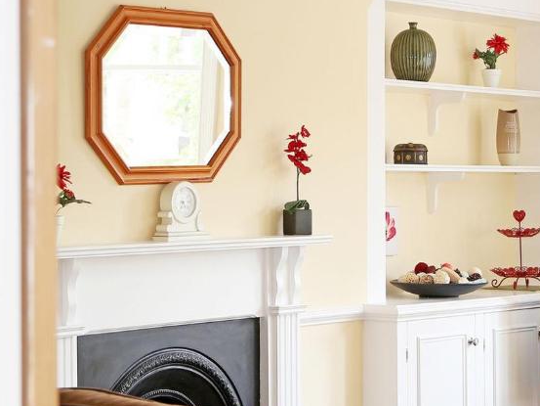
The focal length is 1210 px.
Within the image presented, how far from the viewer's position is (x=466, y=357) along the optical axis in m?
5.88

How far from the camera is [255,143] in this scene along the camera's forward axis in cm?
523

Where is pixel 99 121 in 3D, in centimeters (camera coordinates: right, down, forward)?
(-66, -31, 463)

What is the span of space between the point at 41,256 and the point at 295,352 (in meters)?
4.18

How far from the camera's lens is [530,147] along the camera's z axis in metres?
7.23

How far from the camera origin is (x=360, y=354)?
5.70m

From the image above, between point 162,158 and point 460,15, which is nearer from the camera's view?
point 162,158

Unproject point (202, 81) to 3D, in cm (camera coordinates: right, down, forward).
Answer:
(-28, -51, 502)

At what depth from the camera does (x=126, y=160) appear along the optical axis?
4.74 meters

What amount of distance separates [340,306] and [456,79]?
5.97 ft

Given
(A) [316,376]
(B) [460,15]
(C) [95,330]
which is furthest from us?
(B) [460,15]

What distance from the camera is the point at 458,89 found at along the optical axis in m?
6.33

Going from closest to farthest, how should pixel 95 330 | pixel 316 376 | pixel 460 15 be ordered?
pixel 95 330
pixel 316 376
pixel 460 15

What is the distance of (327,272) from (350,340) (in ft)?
1.16

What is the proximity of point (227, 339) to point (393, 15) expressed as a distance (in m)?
2.14

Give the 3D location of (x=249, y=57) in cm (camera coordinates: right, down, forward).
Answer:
(-9, -63, 521)

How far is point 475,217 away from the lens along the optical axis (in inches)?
274

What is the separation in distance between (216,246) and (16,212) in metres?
3.77

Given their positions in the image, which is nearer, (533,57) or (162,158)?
(162,158)

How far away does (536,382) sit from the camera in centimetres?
629

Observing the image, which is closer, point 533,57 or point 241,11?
point 241,11

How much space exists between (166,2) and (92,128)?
2.17ft

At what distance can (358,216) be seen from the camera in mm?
5703
